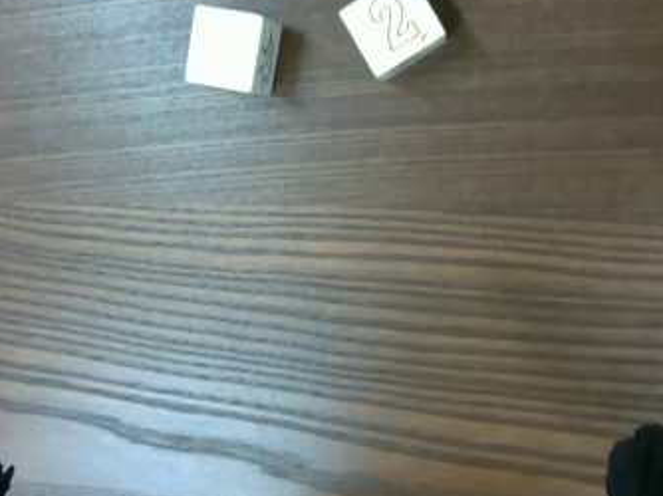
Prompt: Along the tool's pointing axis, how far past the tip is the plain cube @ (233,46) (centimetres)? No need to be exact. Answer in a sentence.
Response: Along where the gripper points, the separation between its tips and the plain cube @ (233,46) is 19 cm.

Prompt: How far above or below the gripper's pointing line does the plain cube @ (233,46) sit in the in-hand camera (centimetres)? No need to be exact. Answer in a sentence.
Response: The TCP, moving up or down in the tool frame to center on the plain cube @ (233,46), needs to go 3 cm up.

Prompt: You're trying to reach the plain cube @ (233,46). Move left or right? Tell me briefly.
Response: The plain cube @ (233,46) lies to the gripper's left.

